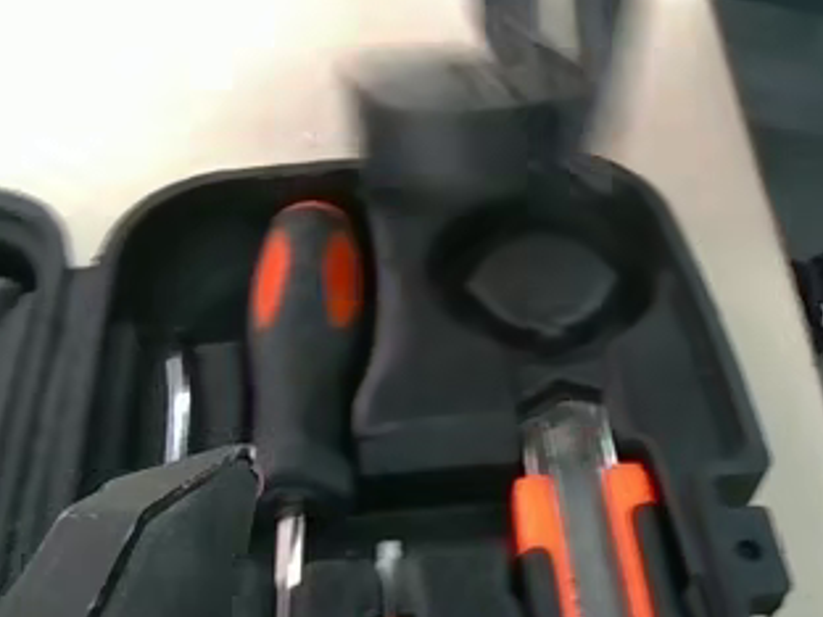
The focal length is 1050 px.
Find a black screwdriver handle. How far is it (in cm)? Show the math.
Location: (307, 280)
Edges: (249, 355), (357, 355)
Apparent size = 357 - 249 = 108 px
Physical size: about 2.4 cm
Depth = focal length * physical size / apparent size = 1050 * 2.4 / 108 = 23.3 cm
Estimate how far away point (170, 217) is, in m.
0.256
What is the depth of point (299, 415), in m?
0.220
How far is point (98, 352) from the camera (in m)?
0.226
